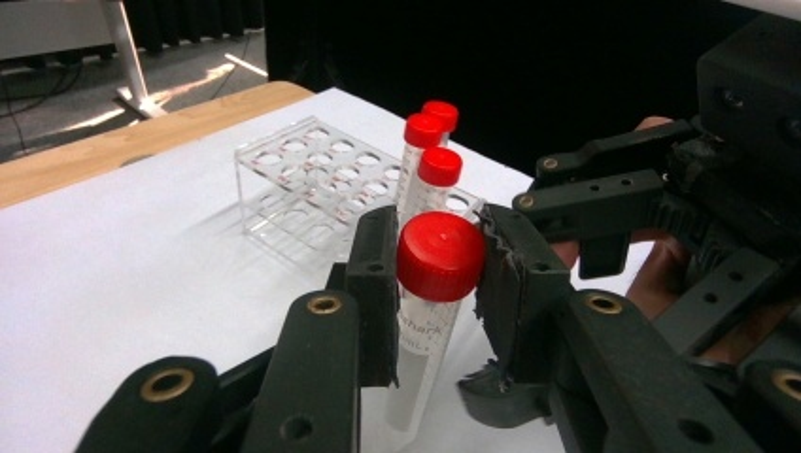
is the red cap near (437,170) thinner than 0.8 cm across
Yes or no? -> no
